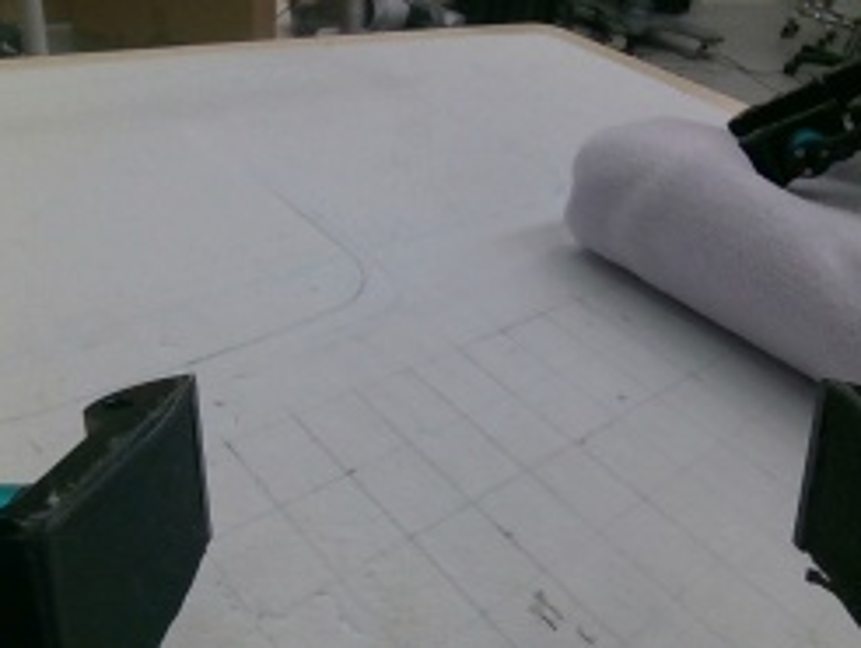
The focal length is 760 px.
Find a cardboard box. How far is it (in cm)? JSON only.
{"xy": [145, 5], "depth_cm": 206.5}
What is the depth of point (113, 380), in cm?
19.7
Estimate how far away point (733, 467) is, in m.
0.21
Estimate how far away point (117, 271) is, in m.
0.23
